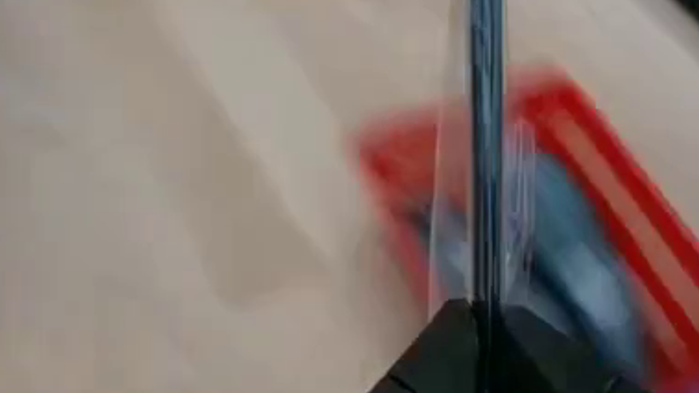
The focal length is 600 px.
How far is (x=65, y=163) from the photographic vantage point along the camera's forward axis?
0.31 metres

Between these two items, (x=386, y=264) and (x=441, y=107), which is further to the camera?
(x=441, y=107)

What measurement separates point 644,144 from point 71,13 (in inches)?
13.61

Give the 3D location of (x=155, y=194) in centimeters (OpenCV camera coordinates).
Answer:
(-9.4, 0.0, 31.0)

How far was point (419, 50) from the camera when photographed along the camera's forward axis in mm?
377

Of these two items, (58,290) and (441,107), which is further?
(441,107)

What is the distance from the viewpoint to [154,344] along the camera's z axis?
0.27 meters

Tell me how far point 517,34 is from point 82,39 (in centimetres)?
26.2

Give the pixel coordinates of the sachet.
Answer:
[478,109]

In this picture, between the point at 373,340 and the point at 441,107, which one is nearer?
the point at 373,340

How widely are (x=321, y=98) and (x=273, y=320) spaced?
0.13 m

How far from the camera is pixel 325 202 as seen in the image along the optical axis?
31.5cm

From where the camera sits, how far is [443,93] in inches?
14.19

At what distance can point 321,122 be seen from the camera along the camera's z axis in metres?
0.34

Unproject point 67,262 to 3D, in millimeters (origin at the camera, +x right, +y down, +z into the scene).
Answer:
(-127, 31, 288)

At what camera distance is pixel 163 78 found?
0.35 m

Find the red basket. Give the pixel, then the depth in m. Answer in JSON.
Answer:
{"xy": [604, 255], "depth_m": 0.263}

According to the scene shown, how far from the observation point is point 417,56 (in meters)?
0.37

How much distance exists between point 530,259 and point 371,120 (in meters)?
0.13
